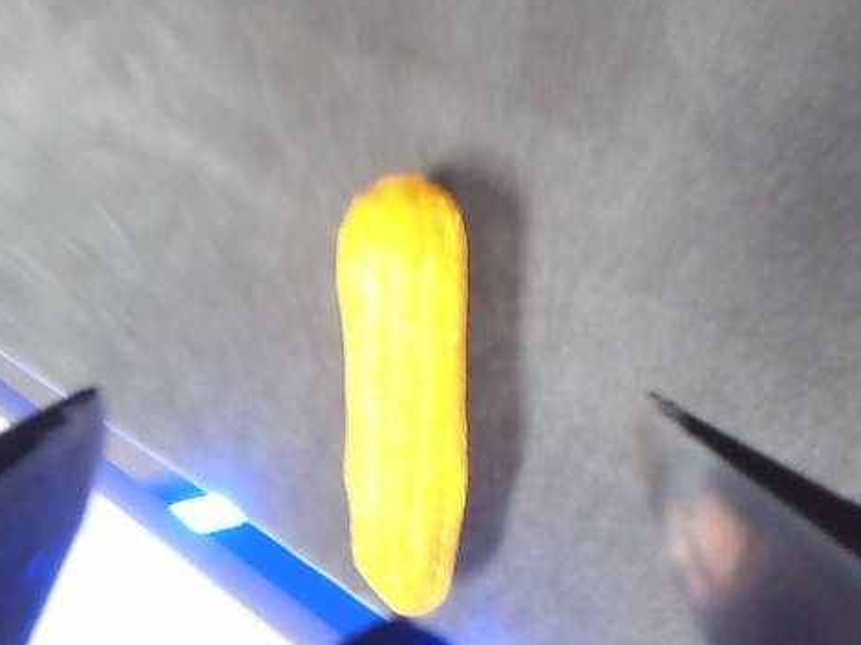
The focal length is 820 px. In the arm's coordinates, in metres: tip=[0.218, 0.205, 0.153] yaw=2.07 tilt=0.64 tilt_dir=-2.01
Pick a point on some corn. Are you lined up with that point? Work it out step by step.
Corn: at (403, 236)
Where the gripper would land if lowered vertically: (560, 389)
Error right in the picture: about -0.039 m
Error up in the picture: about 0.045 m
Picture right, in the arm's axes = (cos(yaw), sin(yaw)) = (cos(2.07), sin(2.07)) = (-0.479, 0.878)
Picture up, in the arm's axes = (-sin(yaw), cos(yaw)) = (-0.878, -0.479)
Move = error right * picture right + error up * picture up = -0.039 * (-0.479, 0.878) + 0.045 * (-0.878, -0.479) = (-0.021, -0.056) m
Goal = tip + move = (0.218, 0.205) + (-0.021, -0.056) = (0.197, 0.149) m
Length of the move = sqrt((-0.021)^2 + (-0.056)^2) = 0.060 m
Lined up (within 0.02 m)? 0.060 >= 0.02, so no
